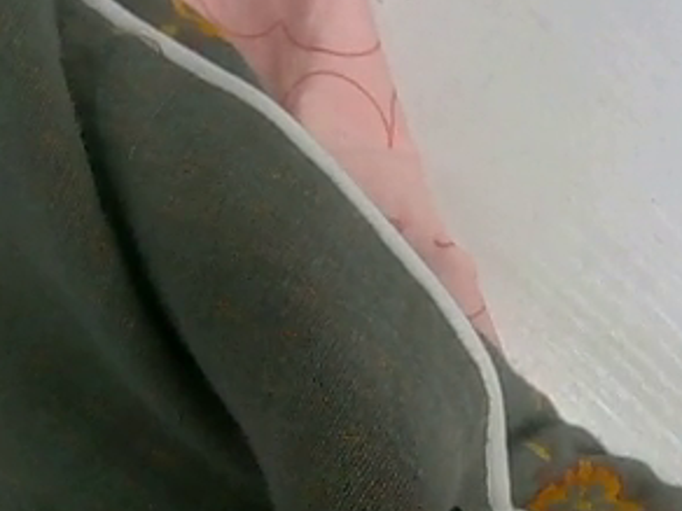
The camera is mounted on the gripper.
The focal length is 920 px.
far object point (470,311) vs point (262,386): point (470,311)
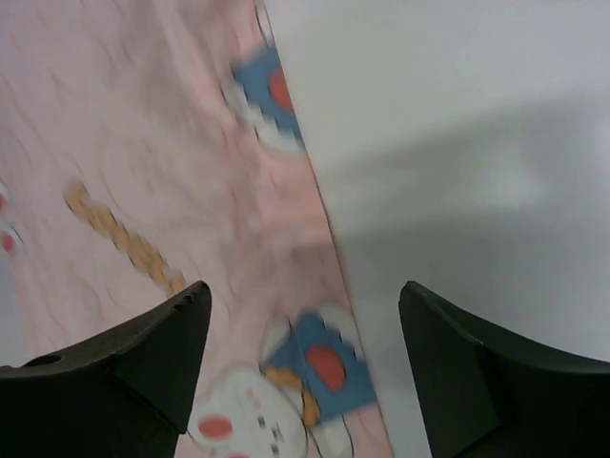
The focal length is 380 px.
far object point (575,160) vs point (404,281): point (404,281)
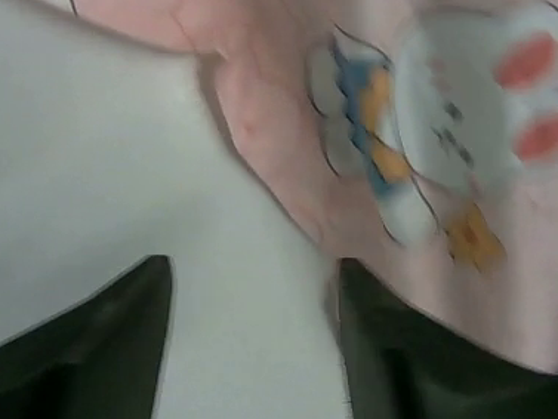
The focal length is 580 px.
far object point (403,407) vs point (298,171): point (298,171)
